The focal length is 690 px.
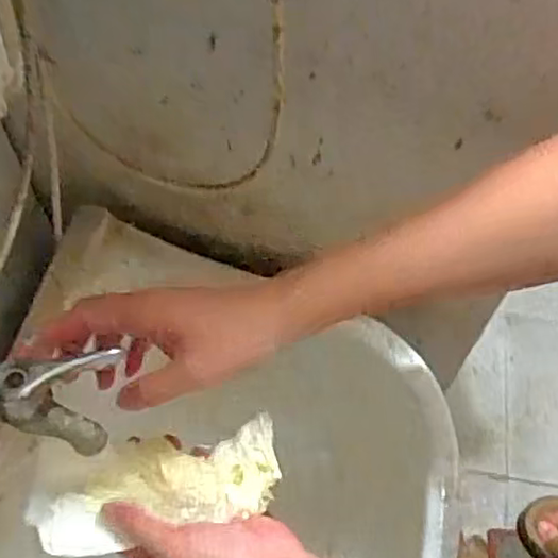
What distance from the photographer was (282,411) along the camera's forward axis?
2.623 feet

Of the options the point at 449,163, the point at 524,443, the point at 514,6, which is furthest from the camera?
the point at 524,443

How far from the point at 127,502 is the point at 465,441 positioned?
80.4cm

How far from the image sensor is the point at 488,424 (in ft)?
3.788

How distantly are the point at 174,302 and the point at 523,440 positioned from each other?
879 millimetres

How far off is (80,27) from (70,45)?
0.018 metres

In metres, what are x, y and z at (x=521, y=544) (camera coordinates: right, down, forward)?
(0.366, 0.402, 1.036)

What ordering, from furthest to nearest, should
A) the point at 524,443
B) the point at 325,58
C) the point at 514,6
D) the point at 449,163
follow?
1. the point at 524,443
2. the point at 449,163
3. the point at 325,58
4. the point at 514,6

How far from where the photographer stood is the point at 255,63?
469 millimetres

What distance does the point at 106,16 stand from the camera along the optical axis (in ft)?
1.492

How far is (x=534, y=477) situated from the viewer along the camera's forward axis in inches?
43.12

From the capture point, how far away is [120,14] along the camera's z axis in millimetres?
453

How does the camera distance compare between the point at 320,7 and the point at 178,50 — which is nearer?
the point at 320,7

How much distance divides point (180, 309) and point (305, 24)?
7.55 inches

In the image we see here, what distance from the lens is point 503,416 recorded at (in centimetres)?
116.9

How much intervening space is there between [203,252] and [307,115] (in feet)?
0.711

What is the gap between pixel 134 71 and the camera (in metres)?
0.500

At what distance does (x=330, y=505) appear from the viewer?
0.783 metres

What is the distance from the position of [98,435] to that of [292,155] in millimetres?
257

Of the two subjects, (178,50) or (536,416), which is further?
(536,416)

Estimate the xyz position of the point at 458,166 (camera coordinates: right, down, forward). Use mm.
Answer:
(132, -83, 509)

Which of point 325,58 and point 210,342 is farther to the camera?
point 325,58

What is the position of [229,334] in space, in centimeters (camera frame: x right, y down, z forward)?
(-2.9, 3.2, 40.5)
